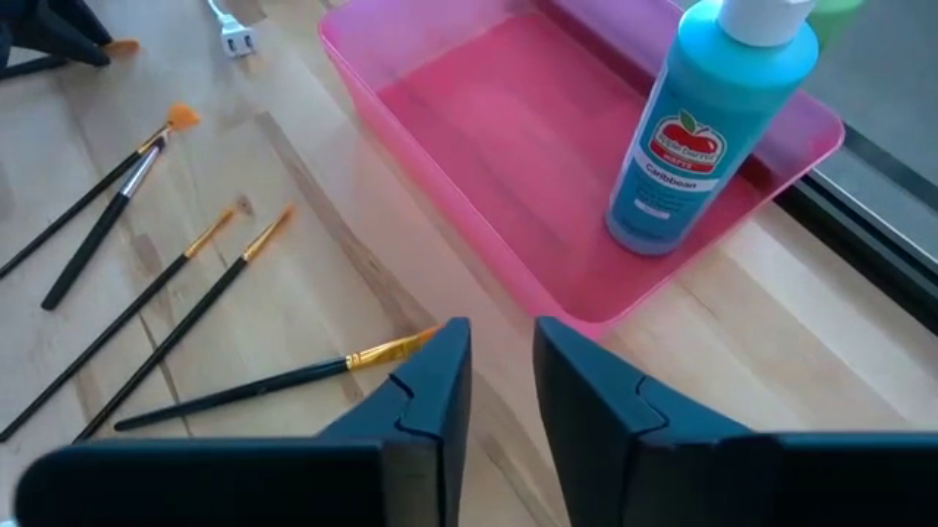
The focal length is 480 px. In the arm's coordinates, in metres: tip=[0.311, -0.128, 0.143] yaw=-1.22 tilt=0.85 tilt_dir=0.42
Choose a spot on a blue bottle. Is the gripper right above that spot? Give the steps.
Blue bottle: at (704, 139)
Where the gripper would land: (512, 435)
Error right in the picture ≈ 0.083 m
Error up in the picture ≈ 0.099 m
Picture right, in the arm's axes = (cos(yaw), sin(yaw)) = (cos(-1.22), sin(-1.22)) = (0.344, -0.939)
Picture up, in the arm's axes = (-sin(yaw), cos(yaw)) = (0.939, 0.344)
Move = error right · picture right + error up · picture up = 0.083 · (0.344, -0.939) + 0.099 · (0.939, 0.344) = (0.122, -0.044) m
Goal = tip + move = (0.311, -0.128) + (0.122, -0.044) = (0.433, -0.172) m
Length of the move = √(0.122² + (-0.044)²) = 0.130 m
Lined up (within 0.02 m)? 0.130 ≥ 0.02, so no
